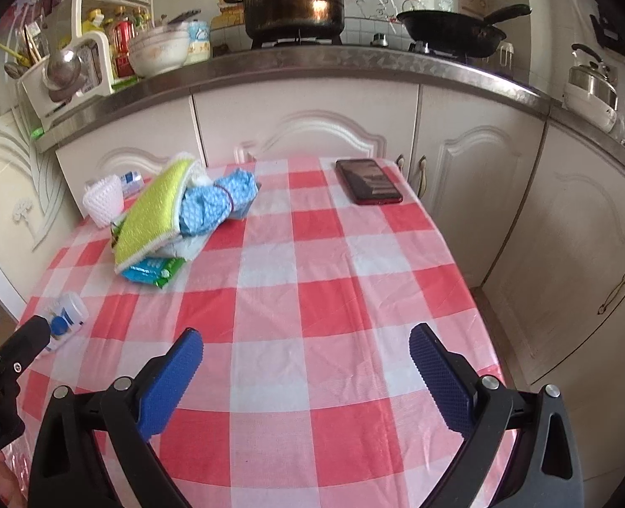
is the dark phone seen at (368, 181) closer than 0.2 metres to the camera
Yes or no?
Answer:
no
Work out whether point (418, 176) or point (405, 329) is the more distant one.
Answer:
point (418, 176)
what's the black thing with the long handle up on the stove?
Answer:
it's a frying pan.
How far is it from point (133, 88) over to the dark phone seen at (368, 181) (m)? Round it. Digits only.
Answer:
0.44
camera to the blue cloth seen at (215, 201) distance pls
Measure in m. Round it. Digits only.
Answer:
0.22
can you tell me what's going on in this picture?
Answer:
a gripper with two black jaws is held open over a table with a red and white checked cloth, with a phone and a pile of cloths and packets on it, in a kitchen with pale cabinets and a stove behind.
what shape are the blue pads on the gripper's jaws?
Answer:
they're flat and roughly rectangular.
